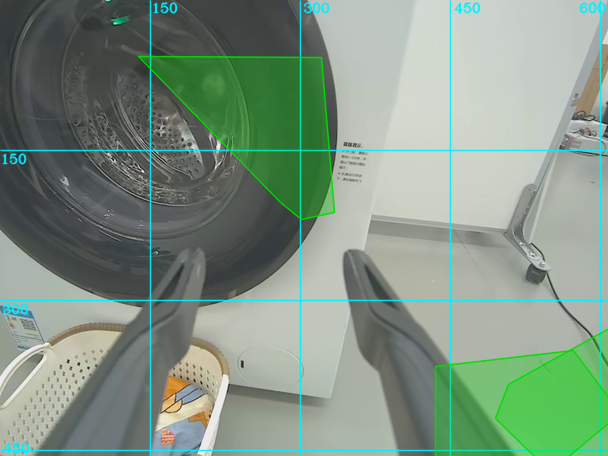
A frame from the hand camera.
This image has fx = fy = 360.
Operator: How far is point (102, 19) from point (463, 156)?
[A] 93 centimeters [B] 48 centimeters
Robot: [A] 93 centimeters
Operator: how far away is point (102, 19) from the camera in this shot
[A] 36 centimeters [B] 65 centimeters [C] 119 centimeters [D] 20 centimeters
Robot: [A] 36 centimeters
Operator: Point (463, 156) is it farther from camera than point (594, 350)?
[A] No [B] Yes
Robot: [B] Yes
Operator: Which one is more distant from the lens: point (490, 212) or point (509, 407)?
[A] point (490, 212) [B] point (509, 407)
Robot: [A] point (490, 212)
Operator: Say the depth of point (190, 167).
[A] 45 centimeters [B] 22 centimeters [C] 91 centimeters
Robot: [A] 45 centimeters
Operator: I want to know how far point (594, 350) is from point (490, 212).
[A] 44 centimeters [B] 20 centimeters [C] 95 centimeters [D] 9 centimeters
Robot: [A] 44 centimeters
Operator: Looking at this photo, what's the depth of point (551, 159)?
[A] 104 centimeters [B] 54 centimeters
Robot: [A] 104 centimeters
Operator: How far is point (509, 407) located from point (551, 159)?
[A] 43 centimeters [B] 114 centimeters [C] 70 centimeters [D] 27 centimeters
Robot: [C] 70 centimeters
